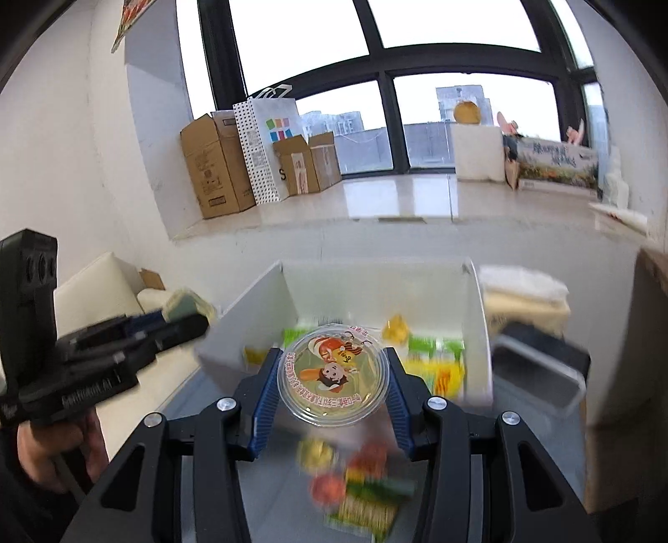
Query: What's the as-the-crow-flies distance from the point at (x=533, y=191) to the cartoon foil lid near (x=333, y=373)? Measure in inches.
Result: approx 29.3 inches
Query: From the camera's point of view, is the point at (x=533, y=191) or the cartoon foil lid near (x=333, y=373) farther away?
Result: The point at (x=533, y=191) is deeper.
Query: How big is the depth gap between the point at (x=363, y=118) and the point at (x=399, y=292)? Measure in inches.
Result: I'd say 19.9 inches.
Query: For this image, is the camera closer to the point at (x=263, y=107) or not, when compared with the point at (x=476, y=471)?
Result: No.
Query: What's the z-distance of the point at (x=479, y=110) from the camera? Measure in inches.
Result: About 21.8 inches.
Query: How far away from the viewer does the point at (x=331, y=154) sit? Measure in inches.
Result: It's about 34.8 inches away.
